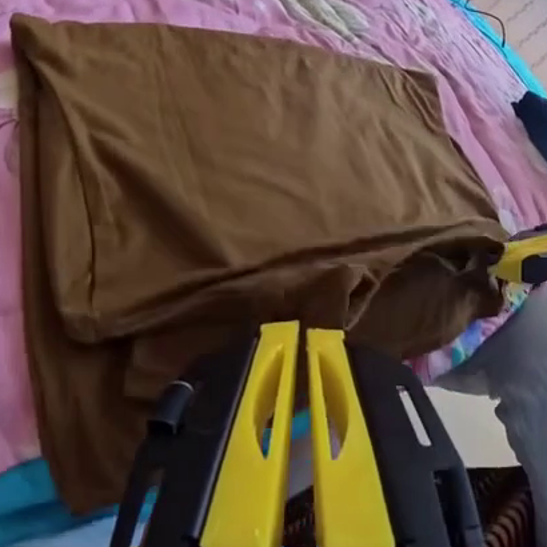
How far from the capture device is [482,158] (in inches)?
19.53

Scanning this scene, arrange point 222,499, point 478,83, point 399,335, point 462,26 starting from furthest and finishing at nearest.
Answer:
point 462,26 → point 478,83 → point 399,335 → point 222,499

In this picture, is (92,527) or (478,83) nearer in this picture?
(92,527)

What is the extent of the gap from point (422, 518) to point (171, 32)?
411 mm

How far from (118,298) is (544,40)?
2.231 meters

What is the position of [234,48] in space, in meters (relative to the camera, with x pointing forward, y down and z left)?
(0.354, -0.233, 0.044)

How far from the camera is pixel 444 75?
1.939 feet

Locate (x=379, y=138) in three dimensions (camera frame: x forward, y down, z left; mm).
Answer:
(387, -150, -112)

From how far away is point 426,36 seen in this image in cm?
68.7

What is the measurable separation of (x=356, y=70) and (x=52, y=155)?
371mm

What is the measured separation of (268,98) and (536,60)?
1.983 meters

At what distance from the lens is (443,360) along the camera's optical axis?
1.281 ft

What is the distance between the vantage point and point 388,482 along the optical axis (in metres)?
0.065

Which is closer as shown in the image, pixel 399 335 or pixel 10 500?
pixel 10 500

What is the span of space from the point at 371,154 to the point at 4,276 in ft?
1.098

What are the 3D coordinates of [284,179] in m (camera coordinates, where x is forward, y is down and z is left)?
(0.302, -0.077, -0.008)

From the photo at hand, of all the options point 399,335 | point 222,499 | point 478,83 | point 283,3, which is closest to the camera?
point 222,499

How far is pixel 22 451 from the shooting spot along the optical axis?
17.1 cm

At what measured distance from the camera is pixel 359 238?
309 mm

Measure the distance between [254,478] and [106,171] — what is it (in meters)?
0.235

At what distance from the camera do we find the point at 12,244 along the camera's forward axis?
20.0cm

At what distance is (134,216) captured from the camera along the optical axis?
0.240 meters

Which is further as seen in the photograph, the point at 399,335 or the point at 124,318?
the point at 399,335
